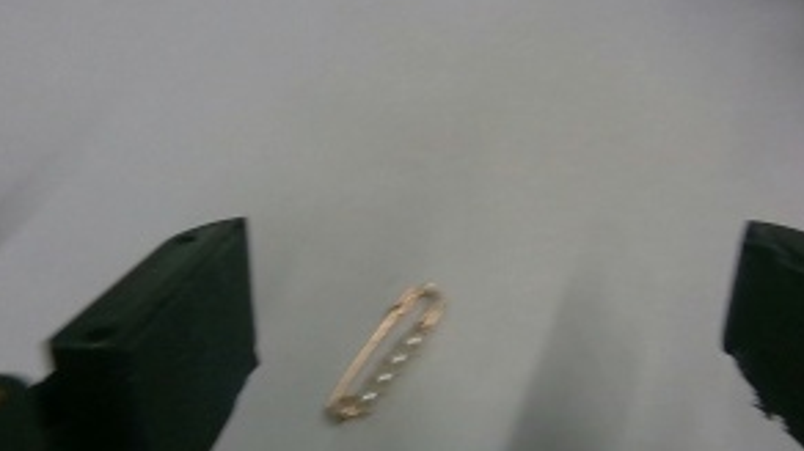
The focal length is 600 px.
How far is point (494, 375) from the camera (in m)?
0.145
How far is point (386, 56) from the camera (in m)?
0.209
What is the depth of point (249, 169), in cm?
17.5
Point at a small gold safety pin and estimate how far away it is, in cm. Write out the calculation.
Pixel: (351, 402)
Opposite edges: (334, 419), (437, 287)
Span in pixels = √((437 − 334)² + (419 − 287)²) = 167 px
Physical span ≈ 4.2 cm
Depth = focal length × physical span ÷ span in pixels = 600 × 4.2 ÷ 167 = 15.1 cm
